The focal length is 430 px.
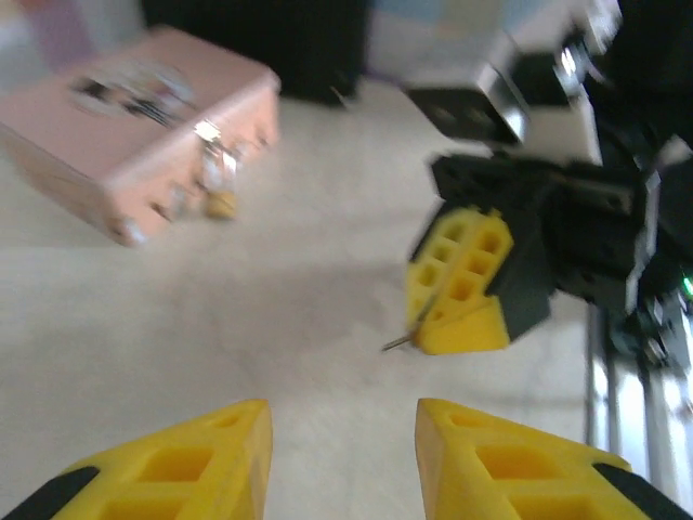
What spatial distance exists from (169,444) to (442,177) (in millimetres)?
188

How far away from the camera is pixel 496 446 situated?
6.9cm

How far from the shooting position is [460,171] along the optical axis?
0.212 m

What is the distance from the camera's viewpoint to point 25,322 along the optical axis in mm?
359

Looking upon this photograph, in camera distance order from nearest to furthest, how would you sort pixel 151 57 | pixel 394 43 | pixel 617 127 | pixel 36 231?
pixel 617 127 → pixel 36 231 → pixel 151 57 → pixel 394 43

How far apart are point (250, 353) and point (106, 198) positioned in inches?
7.19

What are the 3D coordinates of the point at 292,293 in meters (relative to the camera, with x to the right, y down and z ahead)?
(-0.044, 0.030, 0.399)

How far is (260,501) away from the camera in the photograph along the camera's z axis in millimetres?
81

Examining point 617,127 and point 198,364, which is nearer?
point 617,127

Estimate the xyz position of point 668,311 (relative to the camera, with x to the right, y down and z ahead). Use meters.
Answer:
(0.312, 0.048, 0.400)

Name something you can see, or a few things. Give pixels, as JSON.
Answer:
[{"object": "thin dark-grey metal key", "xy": [401, 340]}]

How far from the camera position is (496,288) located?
0.170m

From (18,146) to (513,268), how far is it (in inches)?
17.42

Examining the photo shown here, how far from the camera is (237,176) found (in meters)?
0.497

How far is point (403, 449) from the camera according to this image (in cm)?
31.8

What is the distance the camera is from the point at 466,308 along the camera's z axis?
0.175 meters

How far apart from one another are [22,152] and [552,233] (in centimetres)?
45.5

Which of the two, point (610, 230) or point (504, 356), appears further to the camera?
point (504, 356)
